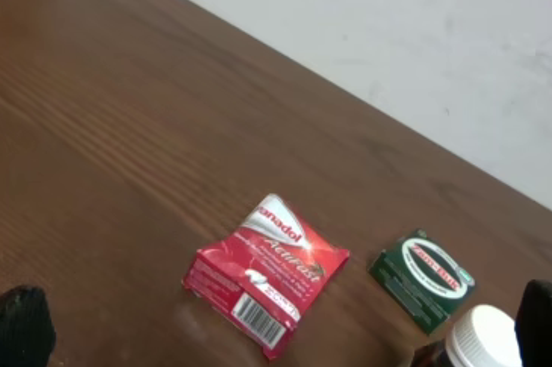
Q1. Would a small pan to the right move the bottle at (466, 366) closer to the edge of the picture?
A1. No

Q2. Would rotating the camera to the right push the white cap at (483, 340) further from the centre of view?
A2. No

